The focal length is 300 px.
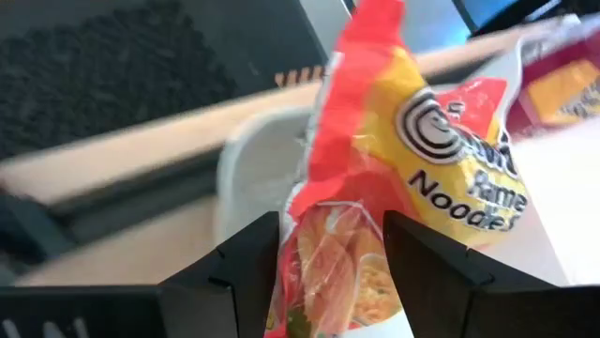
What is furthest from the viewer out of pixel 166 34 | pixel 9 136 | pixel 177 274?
pixel 166 34

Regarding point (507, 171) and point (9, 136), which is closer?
point (507, 171)

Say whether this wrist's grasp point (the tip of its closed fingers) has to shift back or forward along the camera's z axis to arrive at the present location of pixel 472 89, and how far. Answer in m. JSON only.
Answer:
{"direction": "forward", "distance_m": 0.024}

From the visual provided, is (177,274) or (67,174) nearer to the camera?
(177,274)

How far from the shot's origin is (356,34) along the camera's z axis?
9.2cm

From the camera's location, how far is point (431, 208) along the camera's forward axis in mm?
103

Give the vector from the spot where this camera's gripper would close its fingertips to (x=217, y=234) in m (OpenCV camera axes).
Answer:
(-0.058, 0.015, 0.059)

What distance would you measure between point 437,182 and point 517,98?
0.134 meters

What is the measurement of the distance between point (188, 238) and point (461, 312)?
139 millimetres

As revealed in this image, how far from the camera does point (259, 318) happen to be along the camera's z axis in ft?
0.258

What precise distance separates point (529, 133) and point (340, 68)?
0.630 ft

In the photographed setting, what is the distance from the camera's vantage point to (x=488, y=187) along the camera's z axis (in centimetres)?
10.5

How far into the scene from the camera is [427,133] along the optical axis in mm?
93

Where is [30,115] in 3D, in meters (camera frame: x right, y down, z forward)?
(-0.336, -0.071, 0.370)

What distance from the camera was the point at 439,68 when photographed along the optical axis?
261mm

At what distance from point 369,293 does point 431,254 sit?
0.044 meters

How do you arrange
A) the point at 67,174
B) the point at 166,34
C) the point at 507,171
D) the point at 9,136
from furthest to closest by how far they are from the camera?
the point at 166,34
the point at 9,136
the point at 67,174
the point at 507,171

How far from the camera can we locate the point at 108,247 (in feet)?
0.484

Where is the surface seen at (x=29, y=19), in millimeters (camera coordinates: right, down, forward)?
(-370, -207, 407)

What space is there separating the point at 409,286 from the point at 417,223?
0.74 inches

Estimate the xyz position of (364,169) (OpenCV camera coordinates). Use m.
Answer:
(0.019, -0.001, 0.097)

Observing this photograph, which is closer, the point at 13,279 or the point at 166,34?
the point at 13,279

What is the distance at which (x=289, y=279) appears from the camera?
97 mm

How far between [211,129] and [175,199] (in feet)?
0.156

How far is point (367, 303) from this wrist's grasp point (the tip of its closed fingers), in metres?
0.032

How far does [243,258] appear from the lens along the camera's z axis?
0.069 metres

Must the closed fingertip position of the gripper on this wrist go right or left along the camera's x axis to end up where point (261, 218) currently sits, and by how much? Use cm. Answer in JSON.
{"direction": "left", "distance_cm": 2.4}
